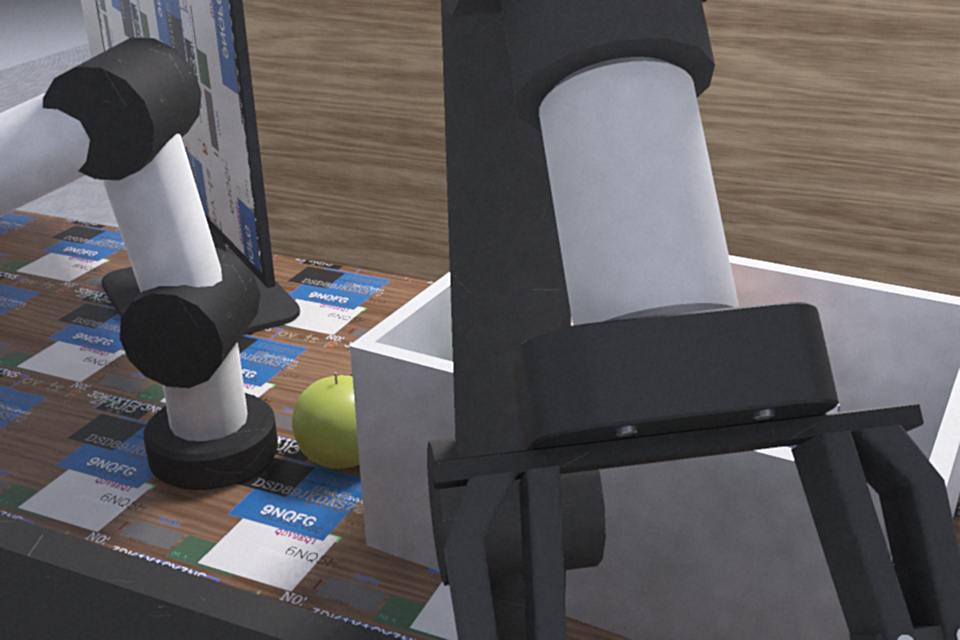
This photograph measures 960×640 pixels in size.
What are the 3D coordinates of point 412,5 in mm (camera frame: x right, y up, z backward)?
(-90, 421, -1467)

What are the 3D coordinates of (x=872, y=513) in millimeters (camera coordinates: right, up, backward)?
(95, -47, -267)

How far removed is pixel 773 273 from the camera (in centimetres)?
84.2

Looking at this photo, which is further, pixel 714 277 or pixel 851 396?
pixel 851 396

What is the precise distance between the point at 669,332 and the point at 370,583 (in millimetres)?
567

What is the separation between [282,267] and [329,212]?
0.402 meters

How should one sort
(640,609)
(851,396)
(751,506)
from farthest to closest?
(851,396) → (640,609) → (751,506)

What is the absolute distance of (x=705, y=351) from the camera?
0.859 ft

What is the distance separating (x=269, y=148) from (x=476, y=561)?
147.7 cm

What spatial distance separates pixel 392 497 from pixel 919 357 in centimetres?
40.2

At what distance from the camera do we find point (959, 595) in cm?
26.3

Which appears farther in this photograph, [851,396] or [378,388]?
[851,396]

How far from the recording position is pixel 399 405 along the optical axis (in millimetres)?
746

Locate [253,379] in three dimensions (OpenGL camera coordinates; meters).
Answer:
(-0.217, -0.057, -1.049)

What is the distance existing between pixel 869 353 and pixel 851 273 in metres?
0.577

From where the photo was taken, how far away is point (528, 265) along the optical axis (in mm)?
473

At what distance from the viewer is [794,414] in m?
0.276

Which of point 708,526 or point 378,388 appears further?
point 378,388

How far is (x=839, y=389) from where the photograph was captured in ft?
2.804

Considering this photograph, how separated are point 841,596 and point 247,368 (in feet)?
2.789

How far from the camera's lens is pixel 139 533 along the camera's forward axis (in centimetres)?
84.1

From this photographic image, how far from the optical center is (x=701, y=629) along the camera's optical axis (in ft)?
2.284

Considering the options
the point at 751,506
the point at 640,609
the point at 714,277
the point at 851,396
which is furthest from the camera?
the point at 851,396
